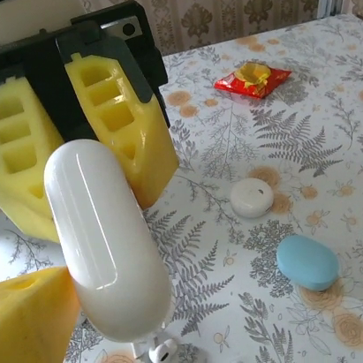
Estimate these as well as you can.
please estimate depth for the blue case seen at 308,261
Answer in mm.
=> 319 mm
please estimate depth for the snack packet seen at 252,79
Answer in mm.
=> 550 mm
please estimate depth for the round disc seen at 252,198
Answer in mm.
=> 381 mm
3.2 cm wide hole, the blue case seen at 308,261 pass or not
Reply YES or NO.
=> NO
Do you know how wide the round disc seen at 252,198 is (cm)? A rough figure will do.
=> 5 cm
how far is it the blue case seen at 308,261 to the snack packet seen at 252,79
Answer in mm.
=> 320 mm
